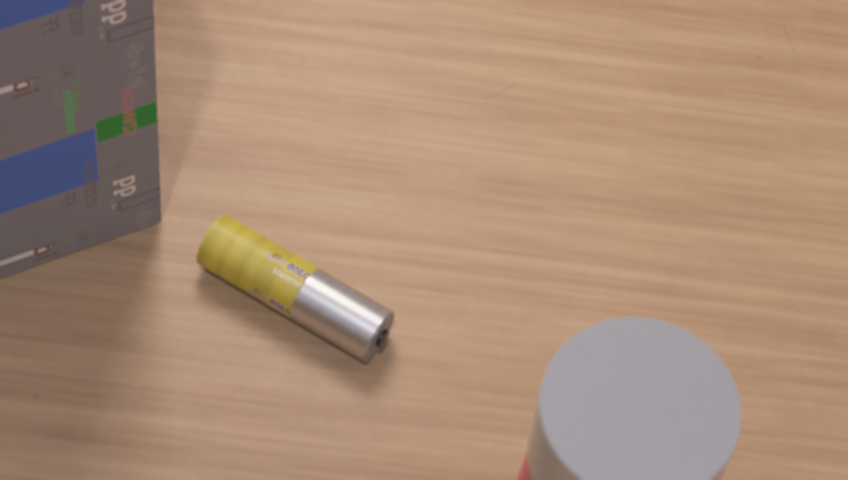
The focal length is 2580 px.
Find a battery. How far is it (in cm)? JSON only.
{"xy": [295, 287], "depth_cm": 63.3}
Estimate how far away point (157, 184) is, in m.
0.638
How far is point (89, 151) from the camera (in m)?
0.611
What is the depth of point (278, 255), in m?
0.637
